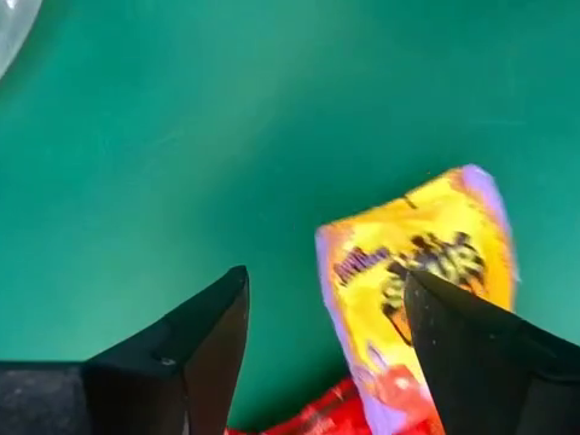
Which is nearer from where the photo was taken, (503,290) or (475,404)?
(475,404)

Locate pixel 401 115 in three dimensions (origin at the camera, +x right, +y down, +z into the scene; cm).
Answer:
(4.0, -3.6, 14.1)

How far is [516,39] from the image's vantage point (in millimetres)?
136

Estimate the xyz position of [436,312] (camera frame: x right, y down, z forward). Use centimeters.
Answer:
(3.2, 2.1, 8.5)

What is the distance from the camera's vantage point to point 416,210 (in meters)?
0.136

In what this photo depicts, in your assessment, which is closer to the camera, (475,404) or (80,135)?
(475,404)

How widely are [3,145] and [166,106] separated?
65 mm

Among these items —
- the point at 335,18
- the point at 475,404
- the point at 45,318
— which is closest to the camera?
the point at 475,404

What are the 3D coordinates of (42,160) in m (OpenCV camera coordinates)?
(-0.093, -0.022, 0.144)

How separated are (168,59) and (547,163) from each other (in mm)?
142

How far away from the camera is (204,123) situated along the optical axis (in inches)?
5.57

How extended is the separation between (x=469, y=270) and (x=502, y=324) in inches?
2.59

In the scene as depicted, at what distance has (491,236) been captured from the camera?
135 mm

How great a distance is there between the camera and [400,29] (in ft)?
0.444

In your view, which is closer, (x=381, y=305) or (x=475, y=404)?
(x=475, y=404)

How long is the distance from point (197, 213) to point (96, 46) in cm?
6.9

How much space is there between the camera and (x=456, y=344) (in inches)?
3.07

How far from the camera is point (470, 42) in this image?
0.447 ft

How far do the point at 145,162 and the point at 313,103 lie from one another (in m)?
0.065

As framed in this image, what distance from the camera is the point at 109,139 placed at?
14.3 centimetres

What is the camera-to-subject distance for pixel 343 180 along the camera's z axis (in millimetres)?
145

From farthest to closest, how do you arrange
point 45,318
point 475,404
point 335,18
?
point 45,318
point 335,18
point 475,404
